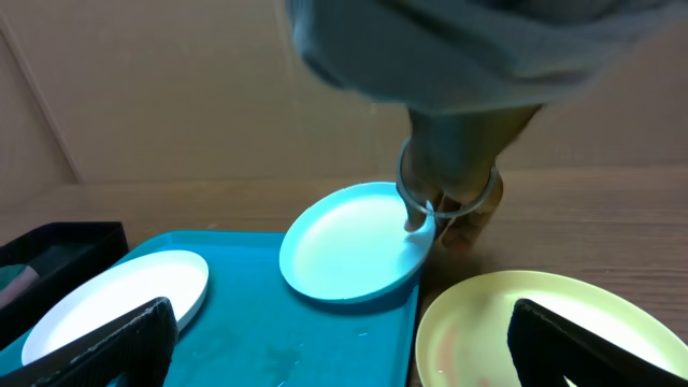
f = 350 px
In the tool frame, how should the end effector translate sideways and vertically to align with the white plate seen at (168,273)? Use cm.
Move the gripper 22.1cm left and 20.5cm down.
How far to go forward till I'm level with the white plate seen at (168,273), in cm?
28.4cm forward.
